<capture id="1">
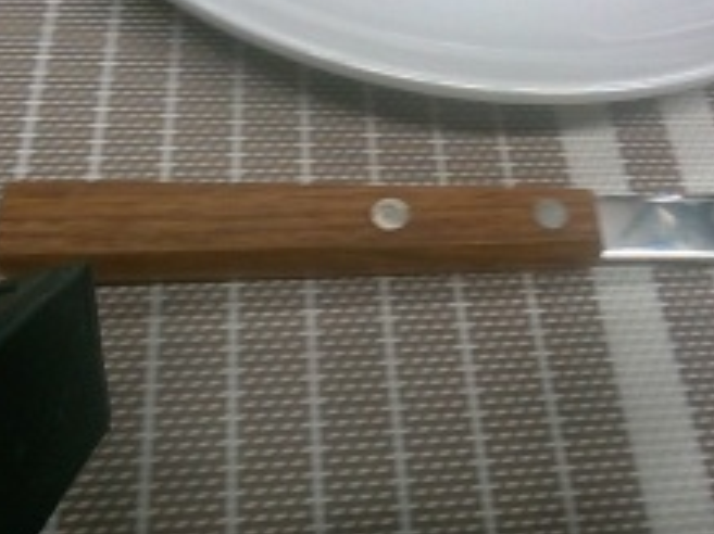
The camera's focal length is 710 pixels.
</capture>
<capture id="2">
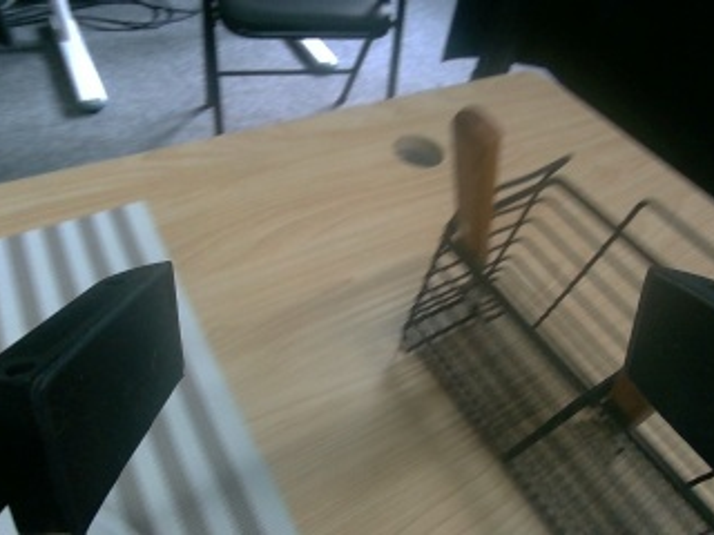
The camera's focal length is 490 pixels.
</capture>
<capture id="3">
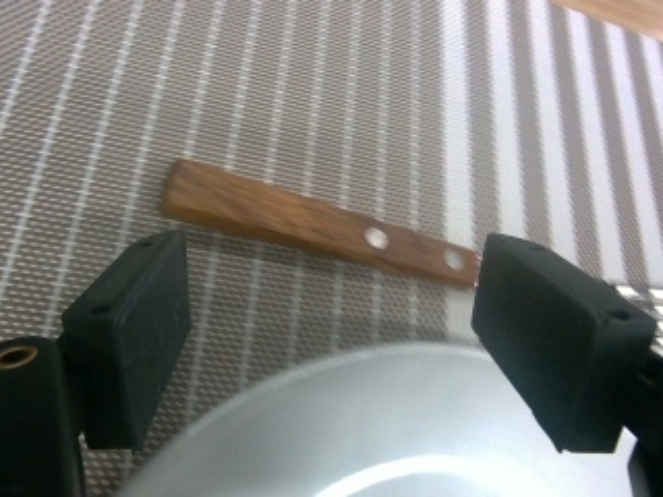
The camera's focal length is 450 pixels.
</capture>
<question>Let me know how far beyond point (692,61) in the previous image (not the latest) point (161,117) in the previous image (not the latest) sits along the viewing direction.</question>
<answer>217 millimetres</answer>
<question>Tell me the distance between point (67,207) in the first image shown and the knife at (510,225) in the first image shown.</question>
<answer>71 millimetres</answer>
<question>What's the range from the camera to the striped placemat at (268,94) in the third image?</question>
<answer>151 millimetres</answer>
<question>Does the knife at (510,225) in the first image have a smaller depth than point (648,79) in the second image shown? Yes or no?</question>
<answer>Yes</answer>
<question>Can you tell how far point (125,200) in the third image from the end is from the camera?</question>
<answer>113 millimetres</answer>
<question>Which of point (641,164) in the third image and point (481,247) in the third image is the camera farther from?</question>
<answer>Point (641,164) in the third image</answer>
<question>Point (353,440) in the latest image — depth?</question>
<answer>114 millimetres</answer>
